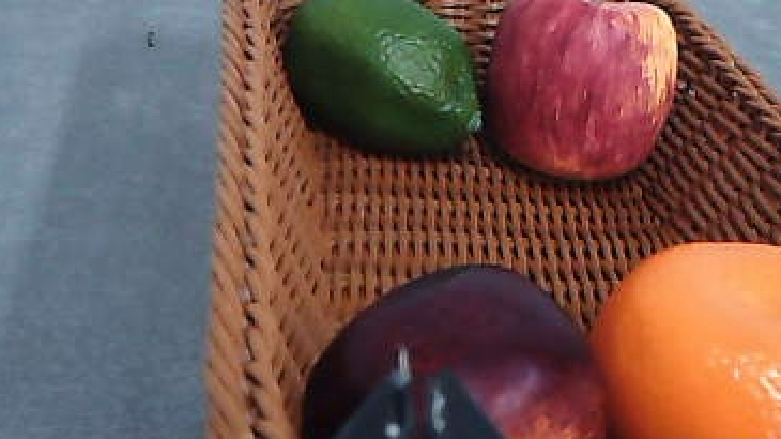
Would the red-yellow apple go between two walls 5.3 in apart? (Y/N) Answer: Y
Tell me: the red-yellow apple or the orange, which is nearer the camera? Answer: orange
What width must the gripper clear to close on the green fruit? I need it in inches. Number only. Answer: 3.1
